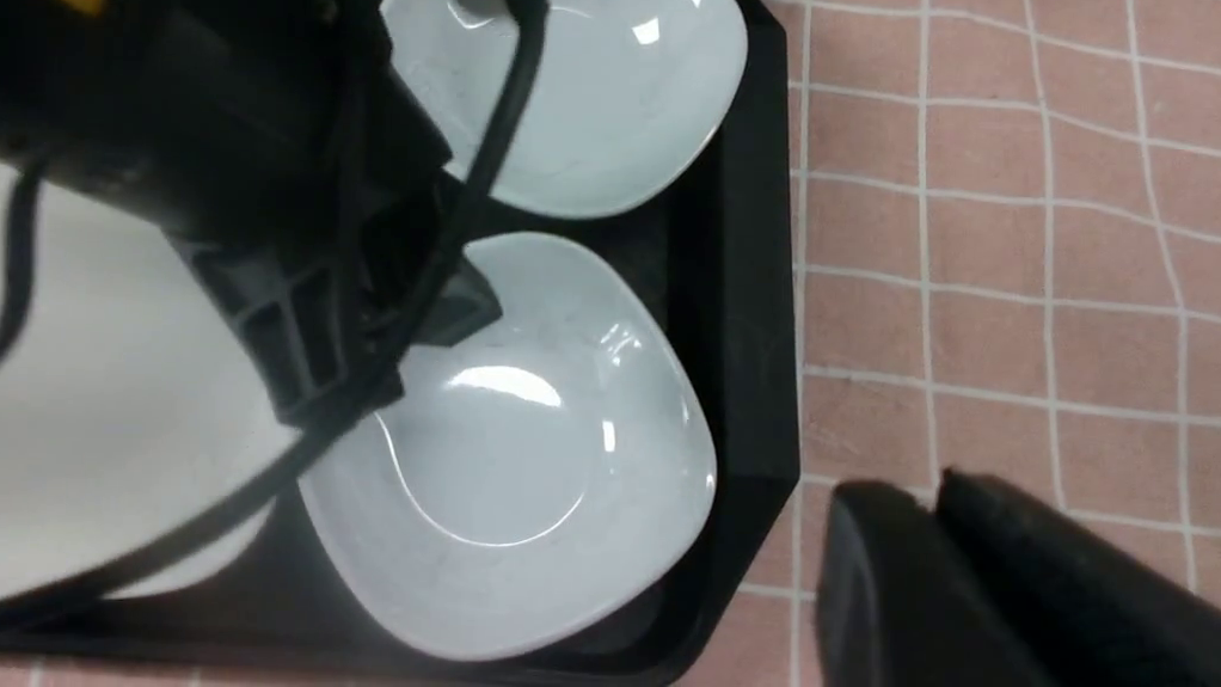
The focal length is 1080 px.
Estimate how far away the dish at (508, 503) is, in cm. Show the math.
Physical size ≈ 12.8 cm
Edge pixels: (404, 641), (642, 307)
Size in the image = √((642 − 404)² + (641 − 307)²) = 410 px
Distance = focal length × physical size / size in the image = 1080 × 12.8 / 410 = 33.7 cm
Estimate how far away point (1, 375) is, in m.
0.355
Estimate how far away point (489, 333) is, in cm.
37.7
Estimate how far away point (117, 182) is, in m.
0.207
